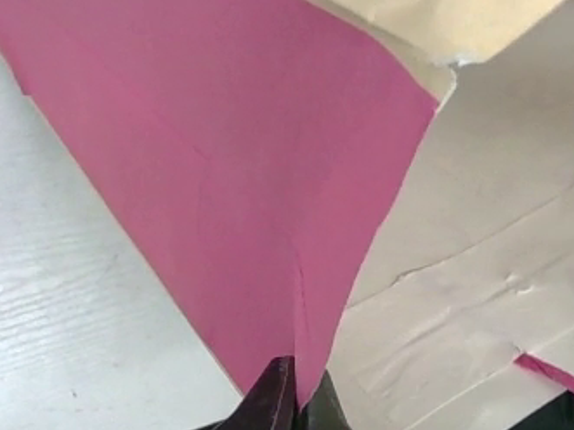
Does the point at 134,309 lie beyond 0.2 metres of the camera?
yep

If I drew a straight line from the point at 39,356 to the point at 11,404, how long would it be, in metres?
0.028 metres

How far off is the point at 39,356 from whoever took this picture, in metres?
0.338 metres

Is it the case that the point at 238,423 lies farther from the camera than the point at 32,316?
nope

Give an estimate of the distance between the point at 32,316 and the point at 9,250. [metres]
0.034 metres

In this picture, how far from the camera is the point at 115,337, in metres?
0.355 metres

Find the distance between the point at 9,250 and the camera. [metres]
0.327 metres

